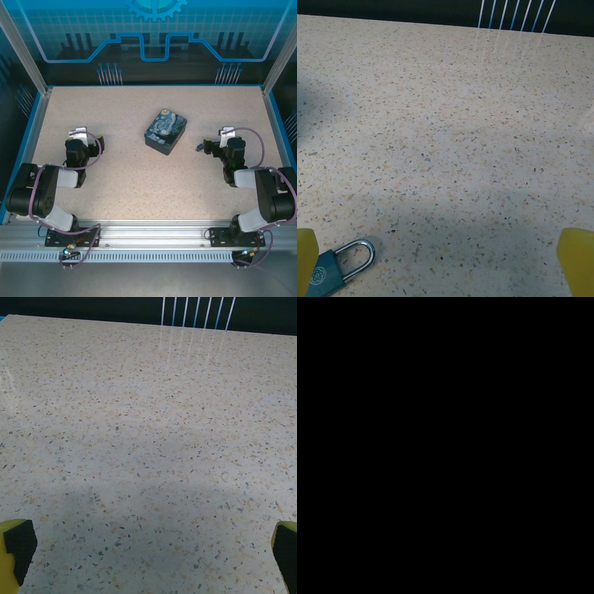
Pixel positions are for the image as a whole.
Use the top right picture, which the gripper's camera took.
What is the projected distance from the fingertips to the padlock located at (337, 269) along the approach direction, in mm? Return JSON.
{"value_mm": 30}

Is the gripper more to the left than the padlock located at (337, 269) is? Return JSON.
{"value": false}

